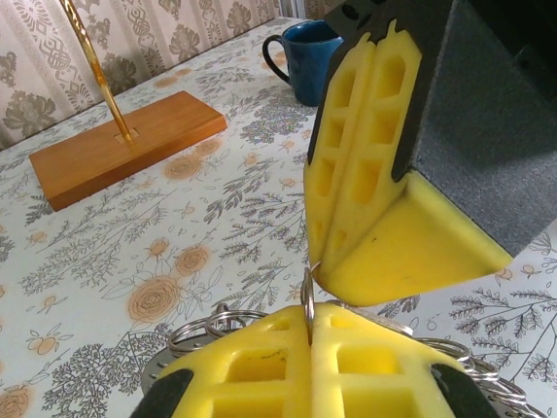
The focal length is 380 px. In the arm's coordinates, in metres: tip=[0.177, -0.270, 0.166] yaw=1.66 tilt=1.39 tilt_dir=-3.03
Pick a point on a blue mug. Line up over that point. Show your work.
Blue mug: at (313, 60)
Where the gripper would land: below the picture
Error right in the picture: about 0.001 m
Error up in the picture: about 0.390 m
Picture right, in the arm's axes = (cos(yaw), sin(yaw)) = (cos(1.66), sin(1.66)) = (-0.089, 0.996)
Picture up, in the arm's axes = (-sin(yaw), cos(yaw)) = (-0.996, -0.089)
Move = error right * picture right + error up * picture up = 0.001 * (-0.089, 0.996) + 0.390 * (-0.996, -0.089) = (-0.389, -0.034) m
Target = tip + move = (0.177, -0.270) + (-0.389, -0.034) = (-0.212, -0.304) m
Distance to move = sqrt((-0.389)^2 + (-0.034)^2) = 0.390 m
Lined up to begin with (within 0.02 m)? 0.390 >= 0.02, so no
